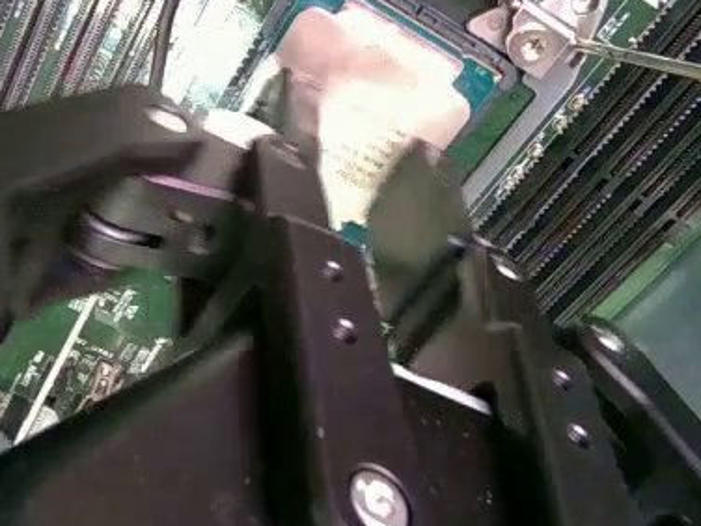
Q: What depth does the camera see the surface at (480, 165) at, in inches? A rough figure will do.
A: 7 inches
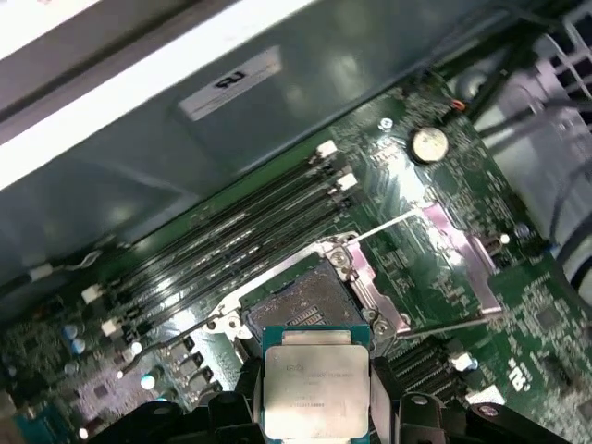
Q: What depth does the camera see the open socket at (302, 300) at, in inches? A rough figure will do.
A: 8 inches
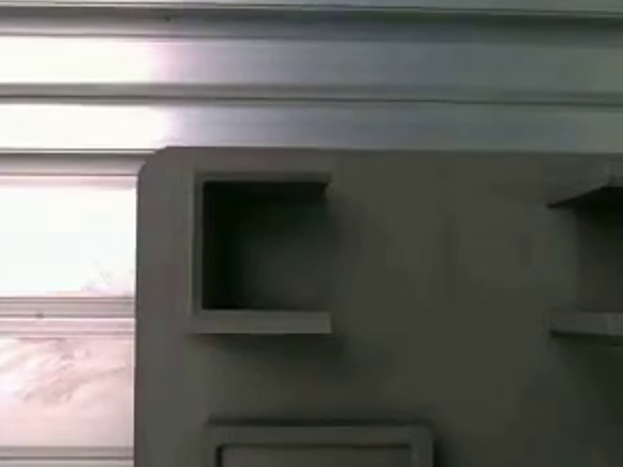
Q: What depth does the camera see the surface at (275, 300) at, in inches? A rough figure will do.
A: 9 inches
